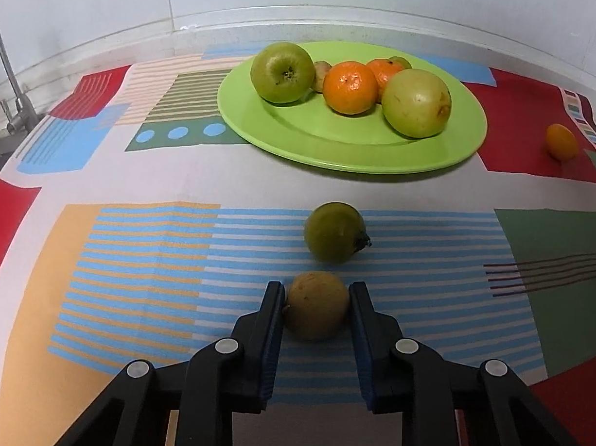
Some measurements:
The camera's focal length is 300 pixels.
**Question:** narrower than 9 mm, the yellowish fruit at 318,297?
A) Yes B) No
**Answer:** B) No

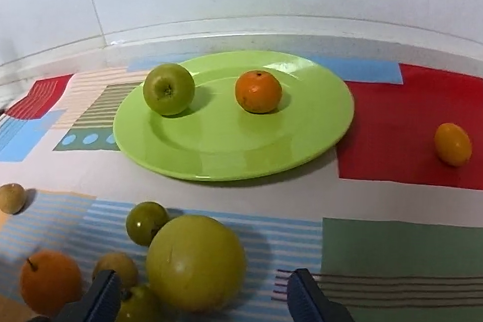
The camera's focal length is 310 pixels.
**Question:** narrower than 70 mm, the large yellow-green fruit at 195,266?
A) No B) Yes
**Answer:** B) Yes

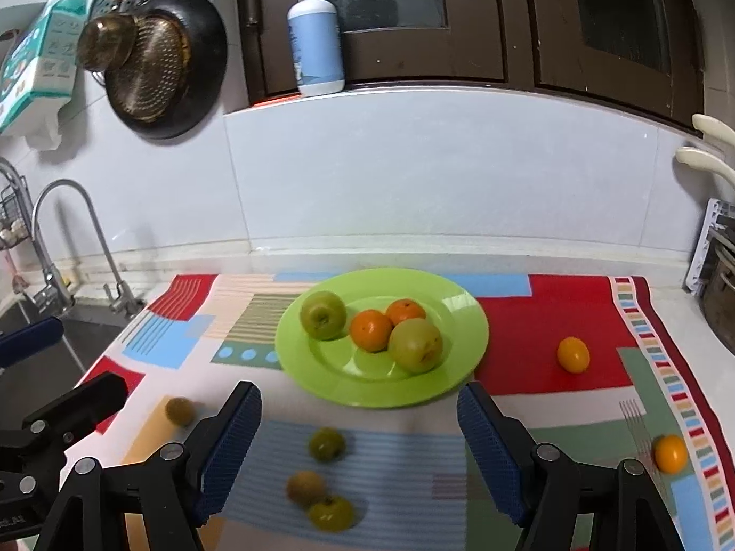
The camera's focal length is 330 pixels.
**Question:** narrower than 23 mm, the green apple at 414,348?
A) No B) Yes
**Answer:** A) No

